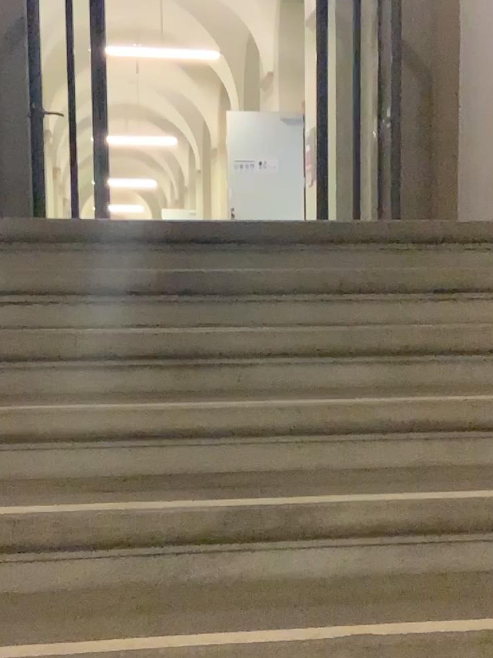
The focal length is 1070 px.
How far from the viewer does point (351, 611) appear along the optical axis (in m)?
1.83

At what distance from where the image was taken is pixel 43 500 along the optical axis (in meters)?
2.11

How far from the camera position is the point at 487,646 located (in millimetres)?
1769

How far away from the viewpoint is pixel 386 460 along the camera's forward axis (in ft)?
7.48

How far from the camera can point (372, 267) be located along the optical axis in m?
3.01

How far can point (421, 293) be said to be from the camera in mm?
3020

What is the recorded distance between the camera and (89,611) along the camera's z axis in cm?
182

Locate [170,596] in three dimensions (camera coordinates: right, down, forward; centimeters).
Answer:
(-13, 47, 188)

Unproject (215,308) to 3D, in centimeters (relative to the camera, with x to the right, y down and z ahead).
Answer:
(-8, -5, 287)

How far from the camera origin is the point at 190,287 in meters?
2.92

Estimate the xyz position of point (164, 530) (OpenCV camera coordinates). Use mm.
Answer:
(-157, 388, 2058)

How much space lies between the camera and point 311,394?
250 centimetres
